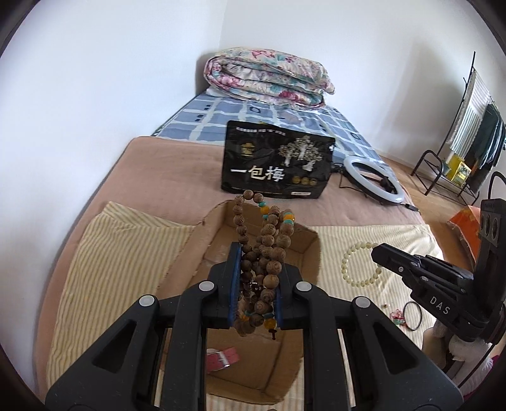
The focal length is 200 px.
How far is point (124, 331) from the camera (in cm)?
4.8
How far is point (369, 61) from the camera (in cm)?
109.5
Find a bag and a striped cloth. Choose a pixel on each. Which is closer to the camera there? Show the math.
Bag: at (269, 160), depth ≈ 39.1 cm
Striped cloth: at (127, 248), depth ≈ 26.3 cm
Compare the depths: 26.3 < 39.1
Closer to the camera: striped cloth
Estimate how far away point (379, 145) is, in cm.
164.5
